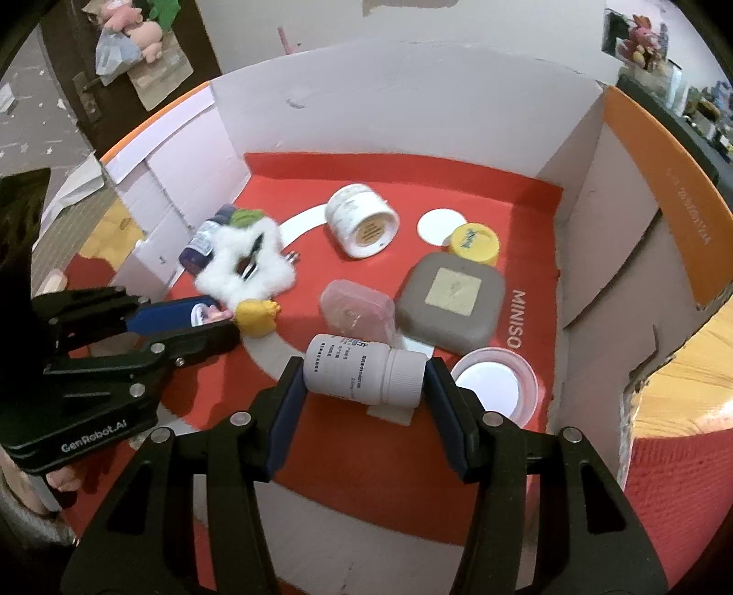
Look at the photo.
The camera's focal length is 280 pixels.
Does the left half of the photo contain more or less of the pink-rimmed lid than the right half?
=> less
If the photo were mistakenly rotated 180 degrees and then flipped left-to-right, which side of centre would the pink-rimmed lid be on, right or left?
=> right
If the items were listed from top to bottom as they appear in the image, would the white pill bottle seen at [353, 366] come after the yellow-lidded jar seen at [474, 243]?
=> yes
